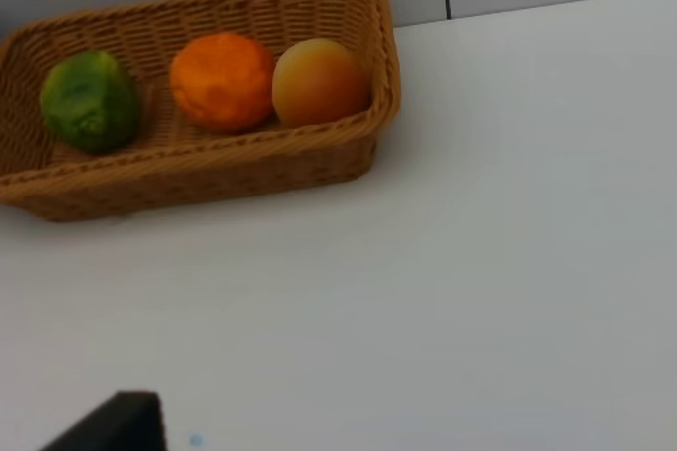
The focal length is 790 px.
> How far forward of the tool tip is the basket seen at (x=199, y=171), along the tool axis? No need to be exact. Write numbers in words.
Thirty-eight centimetres
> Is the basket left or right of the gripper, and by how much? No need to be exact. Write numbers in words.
Fourteen centimetres to the left
